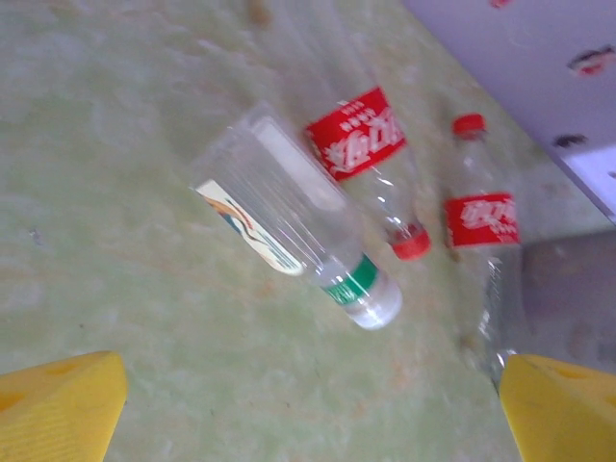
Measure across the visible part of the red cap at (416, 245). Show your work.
Real size ~ 2.8 cm
Edges: (397, 255), (429, 239)
Apparent size = sqrt((429 - 397)**2 + (255 - 239)**2) = 36 px
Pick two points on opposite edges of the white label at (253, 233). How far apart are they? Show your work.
Real size ~ 7.8 cm
Edges: (202, 184), (296, 275)
Apparent size = sqrt((296 - 202)**2 + (275 - 184)**2) = 131 px
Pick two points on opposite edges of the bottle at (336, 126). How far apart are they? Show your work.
Real size ~ 6.0 cm
Edges: (310, 142), (386, 98)
Apparent size = sqrt((386 - 310)**2 + (142 - 98)**2) = 88 px
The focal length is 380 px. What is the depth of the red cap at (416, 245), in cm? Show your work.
Depth = focal length * real size / apparent size = 380 * 2.8 / 36 = 29.6 cm
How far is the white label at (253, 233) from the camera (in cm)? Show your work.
Depth = focal length * real size / apparent size = 380 * 7.8 / 131 = 22.6 cm
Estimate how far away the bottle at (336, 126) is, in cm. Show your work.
Depth = focal length * real size / apparent size = 380 * 6.0 / 88 = 25.9 cm
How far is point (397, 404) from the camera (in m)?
0.311
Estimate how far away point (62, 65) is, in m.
0.203
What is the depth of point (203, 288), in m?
0.231
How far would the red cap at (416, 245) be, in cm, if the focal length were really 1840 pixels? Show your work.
Depth = focal length * real size / apparent size = 1840 * 2.8 / 36 = 143.1 cm
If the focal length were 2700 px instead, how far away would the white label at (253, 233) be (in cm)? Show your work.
Depth = focal length * real size / apparent size = 2700 * 7.8 / 131 = 160.8 cm
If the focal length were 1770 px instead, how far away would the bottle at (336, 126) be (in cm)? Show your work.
Depth = focal length * real size / apparent size = 1770 * 6.0 / 88 = 120.7 cm
